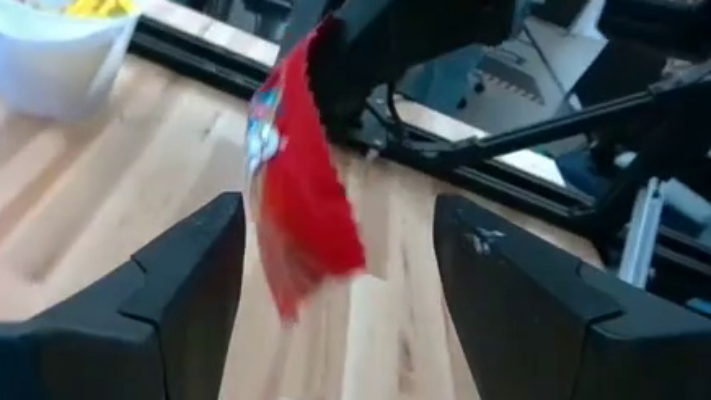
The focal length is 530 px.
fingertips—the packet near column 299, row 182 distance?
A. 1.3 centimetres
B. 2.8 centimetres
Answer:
A
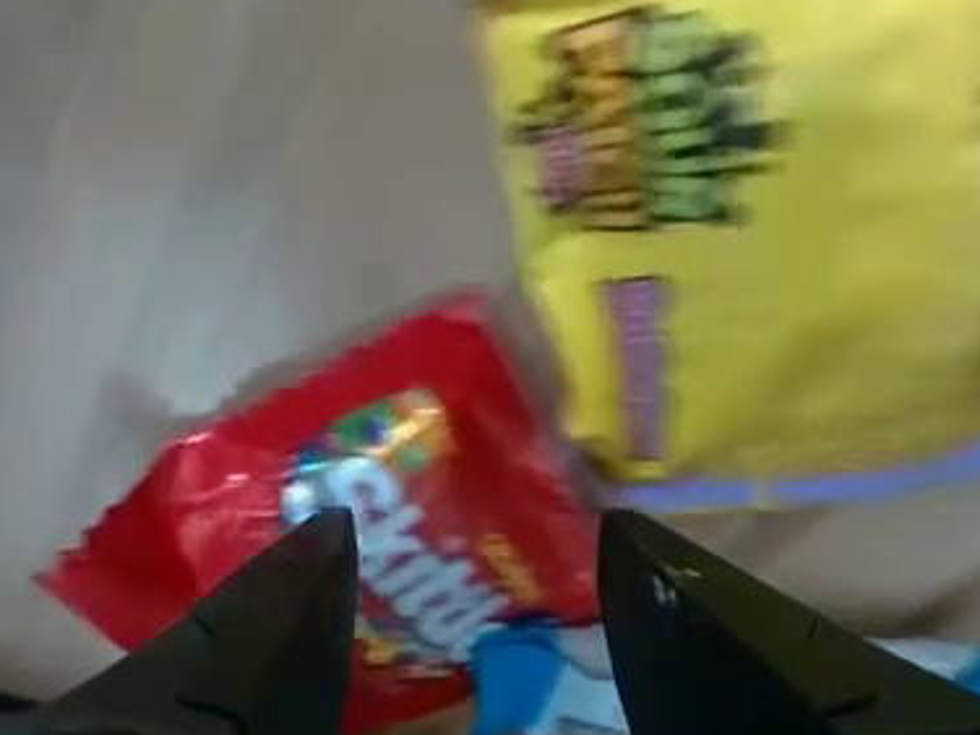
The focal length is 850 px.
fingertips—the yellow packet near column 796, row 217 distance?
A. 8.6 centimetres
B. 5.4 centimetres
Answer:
B
